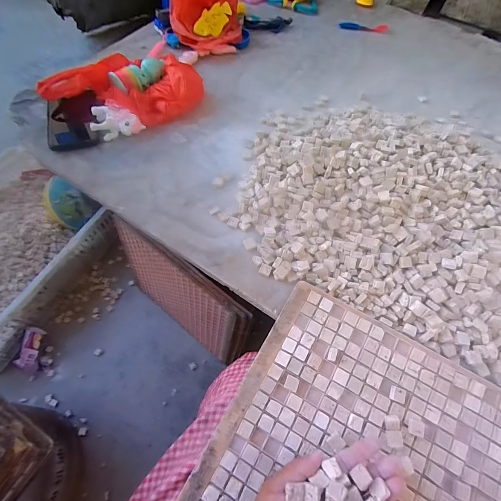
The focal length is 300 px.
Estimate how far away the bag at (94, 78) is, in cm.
54.8
